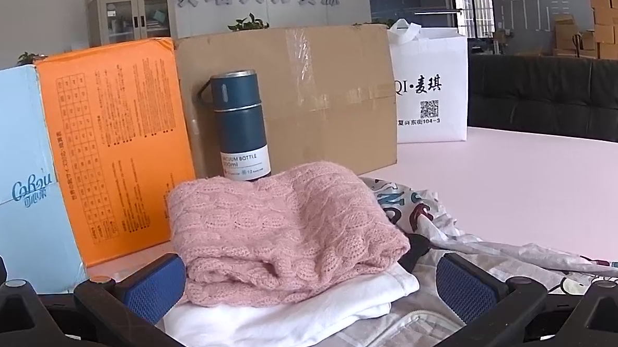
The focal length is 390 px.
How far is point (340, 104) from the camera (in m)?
0.68
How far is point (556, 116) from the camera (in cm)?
149.1
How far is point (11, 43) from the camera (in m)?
2.85
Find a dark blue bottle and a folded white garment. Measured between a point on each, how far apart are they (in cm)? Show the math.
Dark blue bottle: at (241, 124), depth ~ 50.1 cm
Folded white garment: at (290, 318), depth ~ 30.7 cm
Gap in the image plane ~ 19.2 cm
Depth gap = 50.1 - 30.7 = 19.4 cm
Distance = sqrt(gap in the image plane**2 + depth gap**2) = sqrt(19.2**2 + 19.4**2) = 27.3 cm
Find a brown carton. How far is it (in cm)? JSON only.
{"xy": [301, 93], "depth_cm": 63.1}
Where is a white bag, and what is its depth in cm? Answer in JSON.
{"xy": [431, 93], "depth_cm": 83.7}
